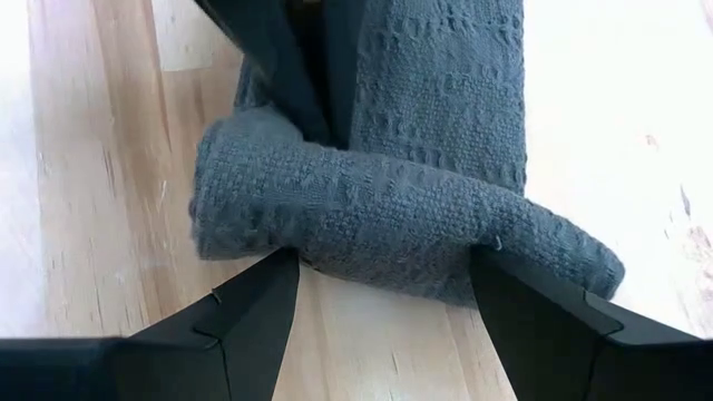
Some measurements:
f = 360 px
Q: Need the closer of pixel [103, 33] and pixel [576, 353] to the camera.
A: pixel [576, 353]
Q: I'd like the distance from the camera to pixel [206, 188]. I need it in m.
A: 0.086 meters
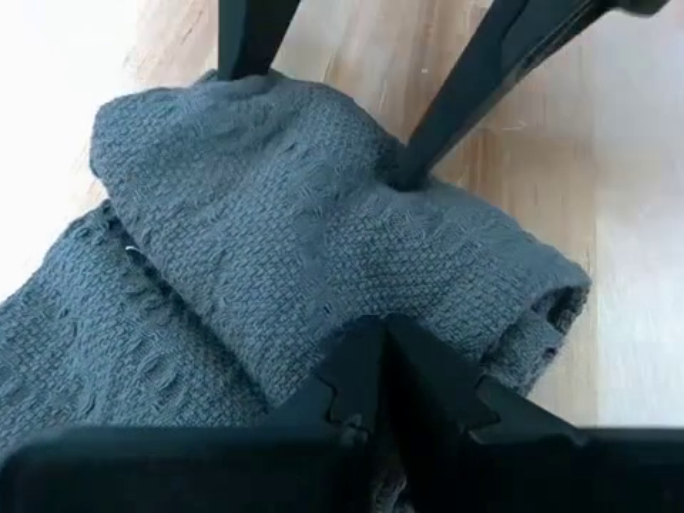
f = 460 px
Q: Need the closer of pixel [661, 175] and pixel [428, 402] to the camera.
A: pixel [428, 402]
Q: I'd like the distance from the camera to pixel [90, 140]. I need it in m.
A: 0.133 meters
